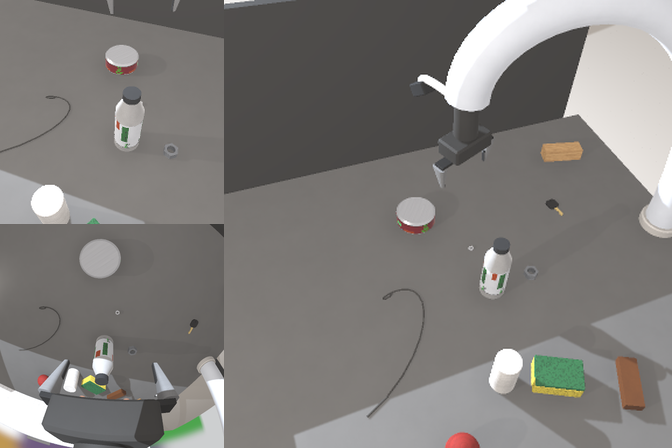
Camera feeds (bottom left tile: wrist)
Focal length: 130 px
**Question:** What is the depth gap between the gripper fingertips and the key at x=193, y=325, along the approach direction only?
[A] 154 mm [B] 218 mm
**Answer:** [B] 218 mm

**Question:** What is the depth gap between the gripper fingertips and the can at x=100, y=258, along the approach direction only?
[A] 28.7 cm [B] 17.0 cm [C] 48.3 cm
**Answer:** [B] 17.0 cm

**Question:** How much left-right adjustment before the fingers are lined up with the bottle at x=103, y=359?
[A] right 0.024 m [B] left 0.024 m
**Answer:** [B] left 0.024 m

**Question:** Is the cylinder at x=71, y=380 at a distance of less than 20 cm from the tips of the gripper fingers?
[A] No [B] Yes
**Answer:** [A] No

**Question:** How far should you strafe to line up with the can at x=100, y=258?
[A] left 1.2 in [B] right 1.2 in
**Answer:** [A] left 1.2 in

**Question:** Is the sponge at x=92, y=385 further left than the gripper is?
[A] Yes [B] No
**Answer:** [A] Yes

